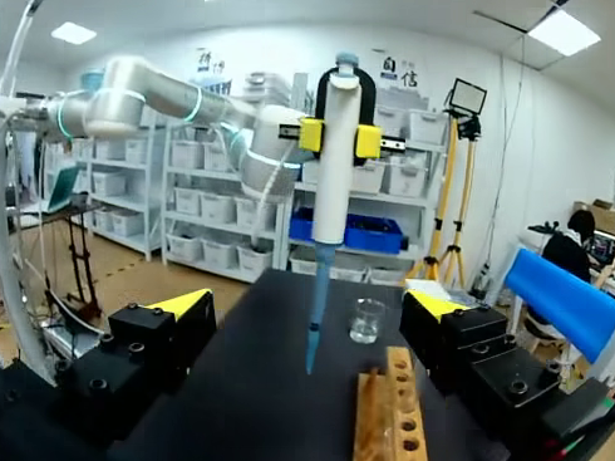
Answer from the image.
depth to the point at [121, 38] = 2.2 m
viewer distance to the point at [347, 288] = 0.8 m
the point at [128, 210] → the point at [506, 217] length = 4.3 m
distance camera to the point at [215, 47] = 2.3 m
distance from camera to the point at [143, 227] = 2.7 m
